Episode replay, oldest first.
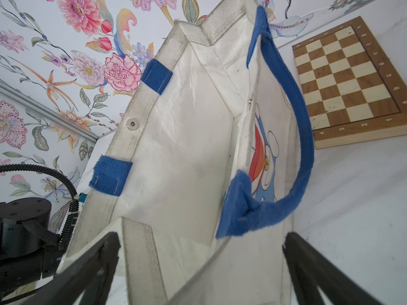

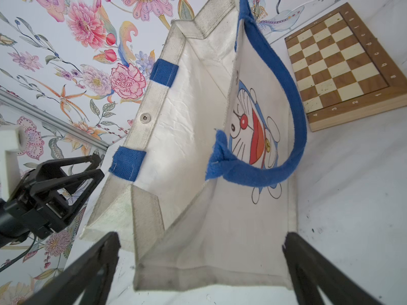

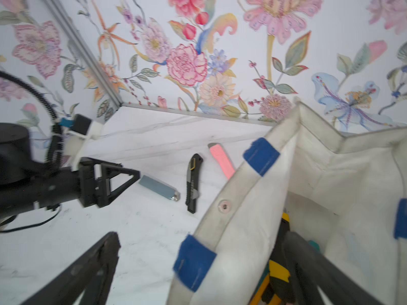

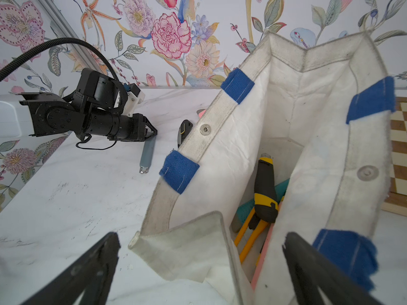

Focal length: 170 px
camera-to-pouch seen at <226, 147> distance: 22.6 centimetres
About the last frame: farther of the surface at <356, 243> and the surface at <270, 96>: the surface at <270, 96>
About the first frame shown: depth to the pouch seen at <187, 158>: 27.5 centimetres
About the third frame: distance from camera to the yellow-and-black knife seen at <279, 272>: 27.4 centimetres
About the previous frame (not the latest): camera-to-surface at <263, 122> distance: 54.8 centimetres
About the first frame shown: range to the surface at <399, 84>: 24.7 centimetres
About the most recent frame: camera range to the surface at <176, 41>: 56.0 centimetres
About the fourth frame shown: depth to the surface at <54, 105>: 28.1 centimetres
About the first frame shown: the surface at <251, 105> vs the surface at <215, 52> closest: the surface at <251, 105>
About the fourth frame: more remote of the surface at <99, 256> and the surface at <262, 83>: the surface at <262, 83>
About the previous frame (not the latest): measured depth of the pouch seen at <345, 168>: 22.9 centimetres
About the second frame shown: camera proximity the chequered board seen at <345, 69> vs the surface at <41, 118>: the chequered board seen at <345, 69>
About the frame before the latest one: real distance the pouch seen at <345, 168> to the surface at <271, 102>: 33.4 centimetres
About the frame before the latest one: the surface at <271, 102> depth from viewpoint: 51.9 centimetres
